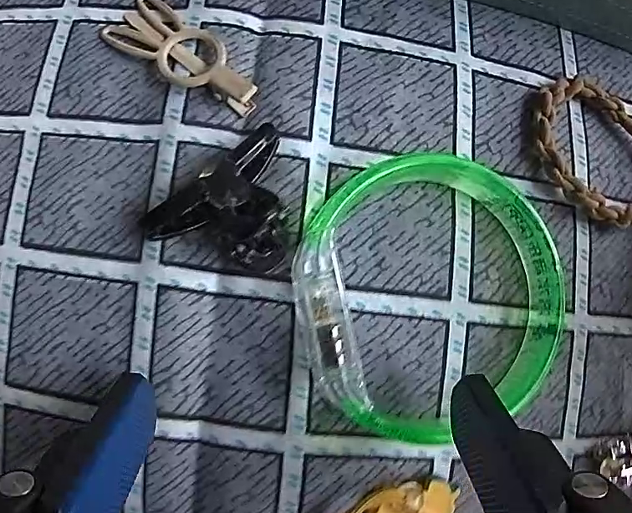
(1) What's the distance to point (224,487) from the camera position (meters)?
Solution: 0.128
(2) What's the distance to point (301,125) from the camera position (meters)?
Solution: 0.144
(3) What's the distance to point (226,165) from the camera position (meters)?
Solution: 0.128
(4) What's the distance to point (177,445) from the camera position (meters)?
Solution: 0.128
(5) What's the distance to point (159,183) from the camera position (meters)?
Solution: 0.137
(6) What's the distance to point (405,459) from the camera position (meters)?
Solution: 0.135
